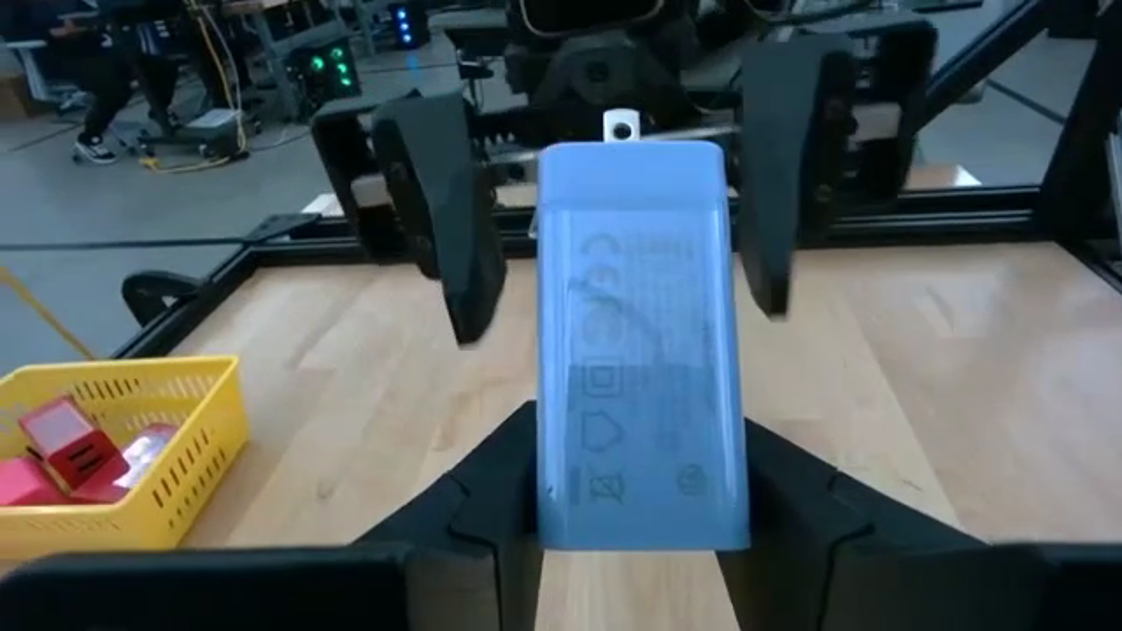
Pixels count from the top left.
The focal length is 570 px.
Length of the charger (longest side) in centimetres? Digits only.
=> 5.1
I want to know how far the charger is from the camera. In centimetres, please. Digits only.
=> 7.0
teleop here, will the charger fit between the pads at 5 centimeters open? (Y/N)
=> Y.
